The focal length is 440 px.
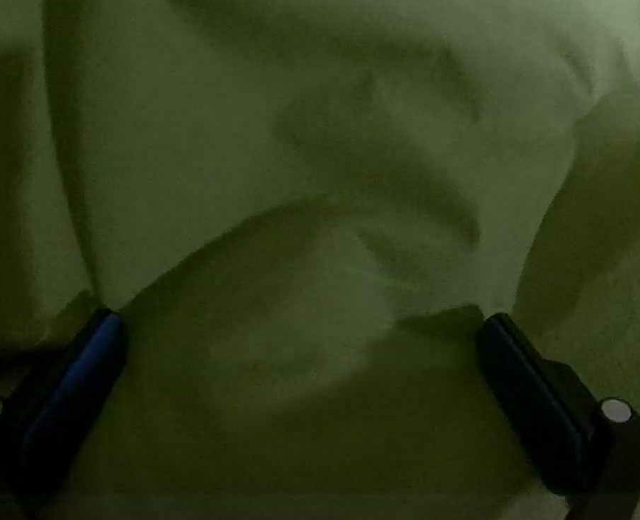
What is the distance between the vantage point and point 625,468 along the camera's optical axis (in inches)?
2.18

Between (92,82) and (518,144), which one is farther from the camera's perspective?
(518,144)

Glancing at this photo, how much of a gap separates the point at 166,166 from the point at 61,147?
0.036 m

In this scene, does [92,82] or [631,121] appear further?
[631,121]

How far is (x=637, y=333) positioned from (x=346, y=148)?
123 mm

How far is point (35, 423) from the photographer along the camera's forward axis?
0.065 m

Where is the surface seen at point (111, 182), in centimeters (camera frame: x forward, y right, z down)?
(11.5, -6.1, -2.2)

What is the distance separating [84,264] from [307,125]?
81mm

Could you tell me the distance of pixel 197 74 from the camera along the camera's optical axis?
121 millimetres

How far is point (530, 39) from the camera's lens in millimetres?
142

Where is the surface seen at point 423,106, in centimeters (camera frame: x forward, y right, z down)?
(13.2, 3.4, -5.0)

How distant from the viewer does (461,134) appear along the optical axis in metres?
0.134

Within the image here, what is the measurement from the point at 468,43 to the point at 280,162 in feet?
0.265

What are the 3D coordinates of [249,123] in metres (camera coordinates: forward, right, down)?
(0.126, -0.022, -0.041)

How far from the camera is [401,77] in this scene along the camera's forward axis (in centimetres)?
13.2

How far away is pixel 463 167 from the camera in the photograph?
13.2 cm

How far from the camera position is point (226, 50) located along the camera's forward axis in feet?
0.404

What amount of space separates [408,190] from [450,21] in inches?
2.60

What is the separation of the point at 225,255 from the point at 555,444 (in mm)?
98

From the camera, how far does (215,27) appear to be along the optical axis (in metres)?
0.121
